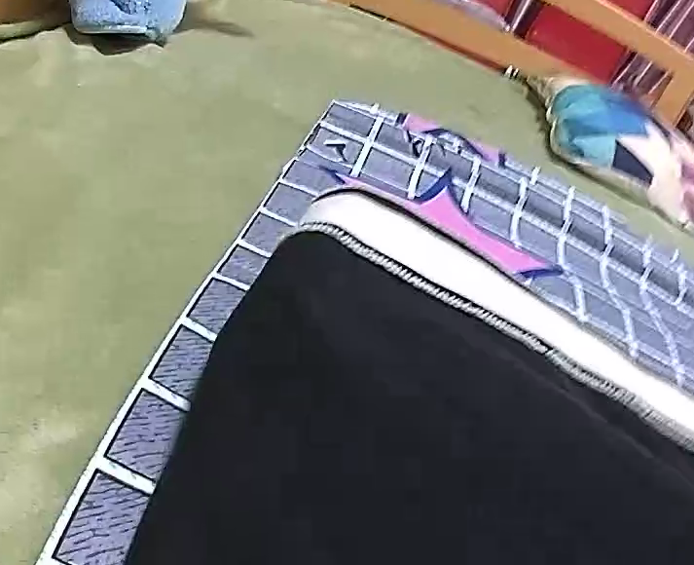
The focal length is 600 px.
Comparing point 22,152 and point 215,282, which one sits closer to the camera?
point 215,282

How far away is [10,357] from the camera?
0.19 m

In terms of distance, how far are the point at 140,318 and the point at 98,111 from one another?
0.776 ft

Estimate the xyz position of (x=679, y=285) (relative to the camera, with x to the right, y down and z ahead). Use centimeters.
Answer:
(29.5, -1.2, 48.5)

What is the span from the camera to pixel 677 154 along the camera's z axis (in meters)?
0.83

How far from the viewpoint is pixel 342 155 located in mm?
443

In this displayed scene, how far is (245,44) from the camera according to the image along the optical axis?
69.6cm

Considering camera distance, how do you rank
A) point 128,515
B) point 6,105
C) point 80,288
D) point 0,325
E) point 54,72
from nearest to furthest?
point 128,515, point 0,325, point 80,288, point 6,105, point 54,72

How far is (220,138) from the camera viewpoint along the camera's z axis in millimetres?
412

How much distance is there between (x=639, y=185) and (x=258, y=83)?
52.4cm

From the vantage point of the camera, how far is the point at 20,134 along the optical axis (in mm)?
332

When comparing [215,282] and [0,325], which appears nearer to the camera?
[0,325]

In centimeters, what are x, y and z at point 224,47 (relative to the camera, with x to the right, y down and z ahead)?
(-14.1, -27.6, 64.5)

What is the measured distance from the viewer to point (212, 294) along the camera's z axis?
0.840ft

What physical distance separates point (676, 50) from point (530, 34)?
116.6 cm

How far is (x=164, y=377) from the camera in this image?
0.21 m

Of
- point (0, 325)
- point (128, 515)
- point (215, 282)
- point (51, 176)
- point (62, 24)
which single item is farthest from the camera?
point (62, 24)

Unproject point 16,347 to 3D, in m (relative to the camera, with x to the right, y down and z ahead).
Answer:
(-0.119, 0.016, 0.194)

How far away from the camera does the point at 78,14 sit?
503 mm

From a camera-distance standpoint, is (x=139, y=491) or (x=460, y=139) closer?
(x=139, y=491)

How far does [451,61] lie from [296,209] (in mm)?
720

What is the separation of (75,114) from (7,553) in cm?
32.7
